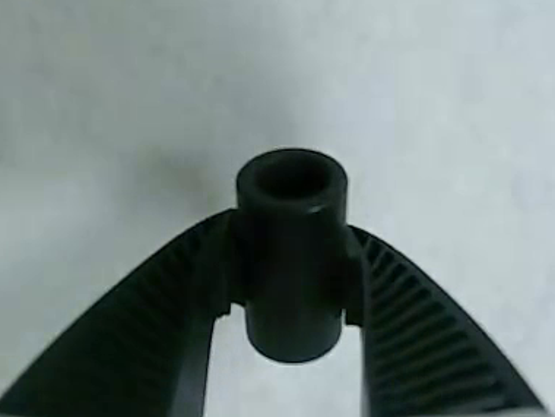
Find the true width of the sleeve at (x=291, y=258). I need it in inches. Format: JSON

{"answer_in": 0.9}

